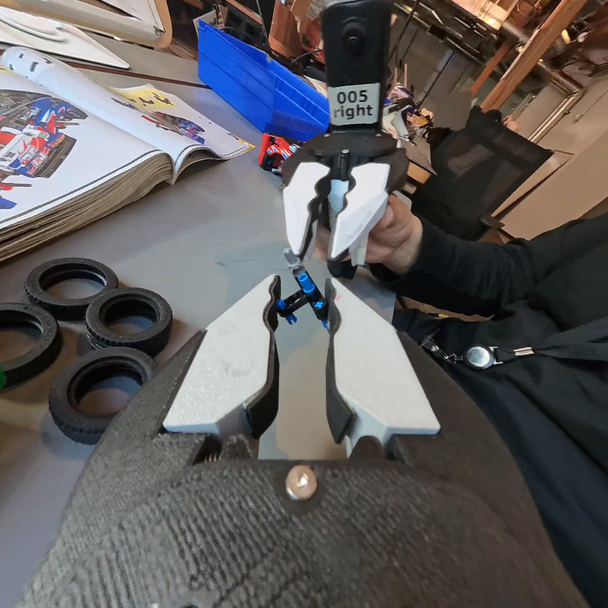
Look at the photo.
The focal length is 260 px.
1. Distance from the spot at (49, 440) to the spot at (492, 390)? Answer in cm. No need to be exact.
35 cm
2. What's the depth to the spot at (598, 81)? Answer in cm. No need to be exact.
417 cm
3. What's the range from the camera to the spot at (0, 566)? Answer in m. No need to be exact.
0.09 m
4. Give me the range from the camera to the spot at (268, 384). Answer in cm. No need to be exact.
7 cm
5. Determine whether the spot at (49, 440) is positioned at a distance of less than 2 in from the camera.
no
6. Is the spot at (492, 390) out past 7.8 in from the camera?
yes
